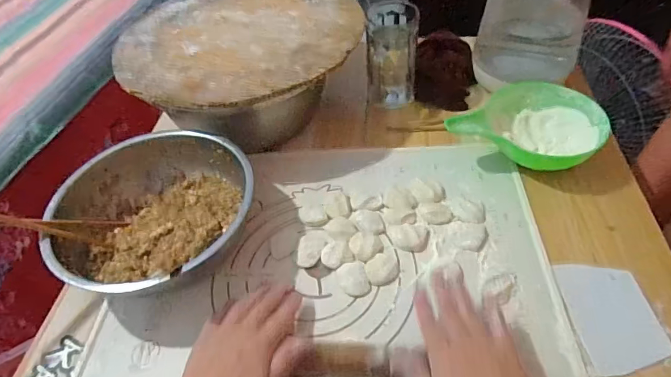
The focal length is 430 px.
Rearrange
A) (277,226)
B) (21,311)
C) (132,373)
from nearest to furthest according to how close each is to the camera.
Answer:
(132,373) → (277,226) → (21,311)

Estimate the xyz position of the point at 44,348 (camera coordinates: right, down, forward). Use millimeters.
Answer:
(-312, 172, 461)

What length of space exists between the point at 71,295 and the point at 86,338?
6.3 cm

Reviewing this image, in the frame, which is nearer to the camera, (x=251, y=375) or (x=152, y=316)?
(x=251, y=375)

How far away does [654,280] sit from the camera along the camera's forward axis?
0.452 metres

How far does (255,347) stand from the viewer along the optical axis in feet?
1.290

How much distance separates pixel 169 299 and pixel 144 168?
191 millimetres

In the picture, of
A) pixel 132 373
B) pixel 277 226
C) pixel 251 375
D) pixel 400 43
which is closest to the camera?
pixel 251 375

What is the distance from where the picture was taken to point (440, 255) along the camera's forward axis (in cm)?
49.3

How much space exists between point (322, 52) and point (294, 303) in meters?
0.324

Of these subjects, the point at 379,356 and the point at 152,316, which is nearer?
the point at 379,356

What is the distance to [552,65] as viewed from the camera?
67.0 centimetres

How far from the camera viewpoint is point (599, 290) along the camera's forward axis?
44.9 centimetres

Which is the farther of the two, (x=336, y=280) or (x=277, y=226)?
(x=277, y=226)

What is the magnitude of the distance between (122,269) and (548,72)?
0.666m

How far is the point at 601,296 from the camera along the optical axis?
445 mm

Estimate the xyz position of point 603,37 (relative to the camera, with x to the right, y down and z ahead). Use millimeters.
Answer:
(489, -276, 785)

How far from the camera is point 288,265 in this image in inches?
19.87

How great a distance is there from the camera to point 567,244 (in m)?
0.494

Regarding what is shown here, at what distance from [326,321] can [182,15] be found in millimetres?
530

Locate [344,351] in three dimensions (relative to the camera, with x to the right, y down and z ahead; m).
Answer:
(0.009, 0.151, 0.399)

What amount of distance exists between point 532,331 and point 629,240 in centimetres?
16.9

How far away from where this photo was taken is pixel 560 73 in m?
0.675
